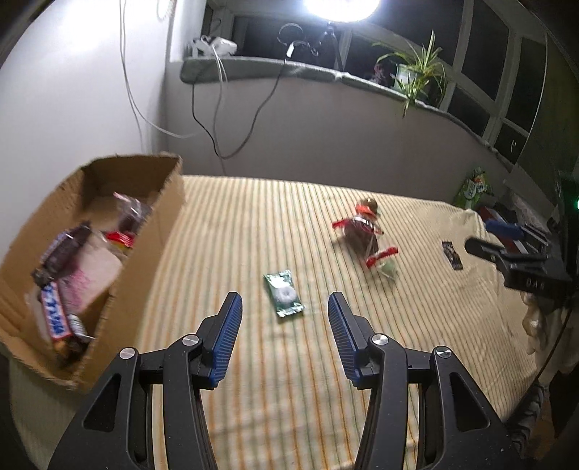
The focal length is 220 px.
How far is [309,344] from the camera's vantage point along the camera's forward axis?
16.7 centimetres

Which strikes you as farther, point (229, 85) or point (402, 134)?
point (402, 134)

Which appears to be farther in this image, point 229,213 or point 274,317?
point 229,213

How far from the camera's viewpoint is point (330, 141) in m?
0.62

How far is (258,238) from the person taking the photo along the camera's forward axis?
24.5 centimetres

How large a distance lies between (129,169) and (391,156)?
73.5 cm

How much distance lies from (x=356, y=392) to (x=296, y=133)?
623 millimetres

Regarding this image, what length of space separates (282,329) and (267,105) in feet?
1.86

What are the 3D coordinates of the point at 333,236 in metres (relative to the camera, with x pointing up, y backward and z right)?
(0.004, -0.268, 0.058)

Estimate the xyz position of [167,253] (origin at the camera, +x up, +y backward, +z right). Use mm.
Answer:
(-14, -207, -122)

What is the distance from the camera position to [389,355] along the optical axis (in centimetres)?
6.5

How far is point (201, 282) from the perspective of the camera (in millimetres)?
192

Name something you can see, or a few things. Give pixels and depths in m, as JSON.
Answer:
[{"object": "green packet", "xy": [283, 297], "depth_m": 0.192}, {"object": "bed", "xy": [232, 224], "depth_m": 0.254}]

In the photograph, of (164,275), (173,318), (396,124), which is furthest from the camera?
(396,124)

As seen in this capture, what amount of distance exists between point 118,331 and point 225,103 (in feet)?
1.93

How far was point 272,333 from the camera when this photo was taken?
17.0 cm

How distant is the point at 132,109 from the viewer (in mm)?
329

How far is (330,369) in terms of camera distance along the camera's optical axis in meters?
0.15
